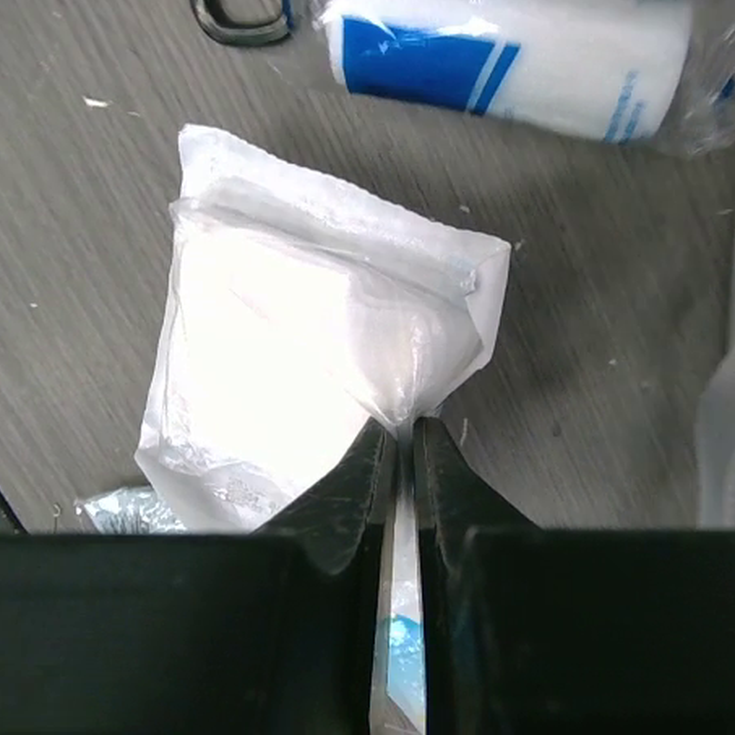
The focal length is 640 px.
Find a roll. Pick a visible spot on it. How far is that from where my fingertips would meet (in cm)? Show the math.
Where the fingertips would meet: pixel (405, 429), depth ≈ 14.9 cm
Roll: pixel (558, 54), depth ≈ 14.1 cm
Forward = object depth - fingertip depth = 14.1 - 14.9 = -0.8 cm
Right of the fingertips ≈ 3.4 cm
Down from the fingertips ≈ -8.4 cm
Straight-line distance = √(forward² + right² + down²) = √((-0.8)² + 3.4² + (-8.4)²) = 9.1 cm
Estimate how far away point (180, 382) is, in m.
0.168
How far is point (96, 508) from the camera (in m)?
0.229
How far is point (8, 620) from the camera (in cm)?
3.2
